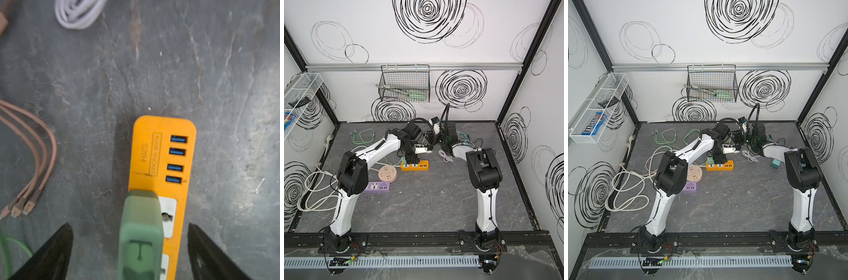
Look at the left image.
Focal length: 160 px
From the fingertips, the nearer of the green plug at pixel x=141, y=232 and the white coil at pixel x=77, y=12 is the green plug.
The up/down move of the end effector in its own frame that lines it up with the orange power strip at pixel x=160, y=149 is 26 mm up.
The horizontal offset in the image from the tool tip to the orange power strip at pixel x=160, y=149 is 25 mm right.
